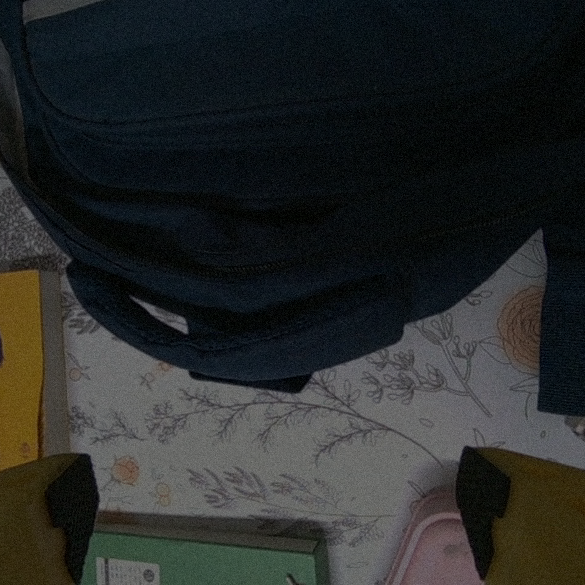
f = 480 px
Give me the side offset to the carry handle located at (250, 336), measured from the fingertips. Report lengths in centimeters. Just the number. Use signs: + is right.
-0.8
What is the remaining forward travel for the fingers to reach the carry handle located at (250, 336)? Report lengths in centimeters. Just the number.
9.5
